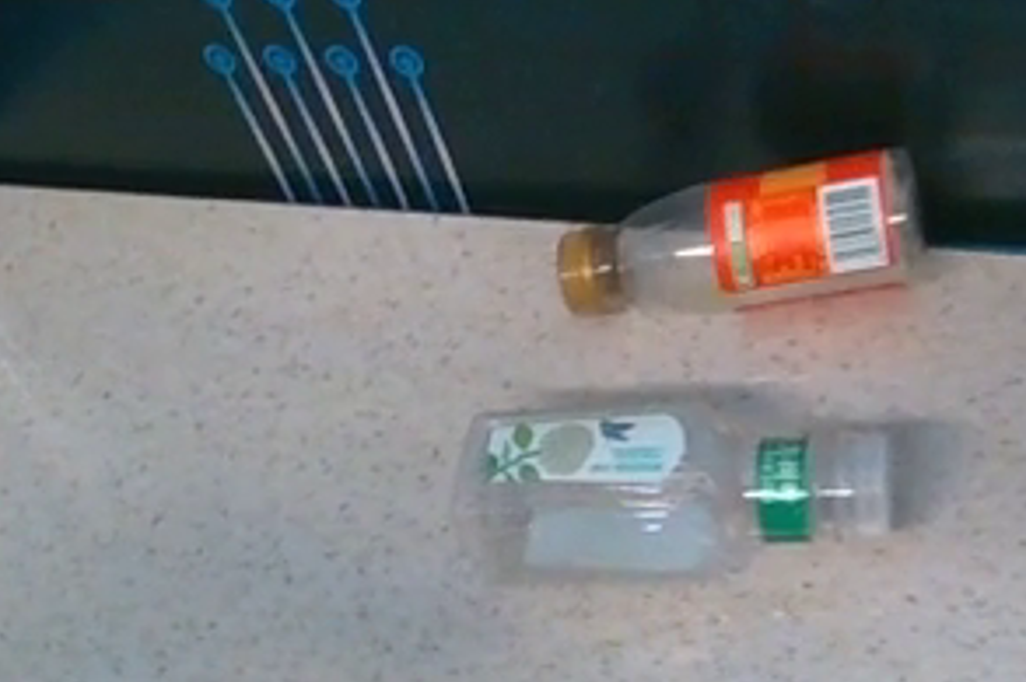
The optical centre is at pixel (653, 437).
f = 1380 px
1. Relative to the camera, where is the orange-capped bottle? Axes are x right, y up, z backward; units are inches.
(2.8, 3.4, -22.3)
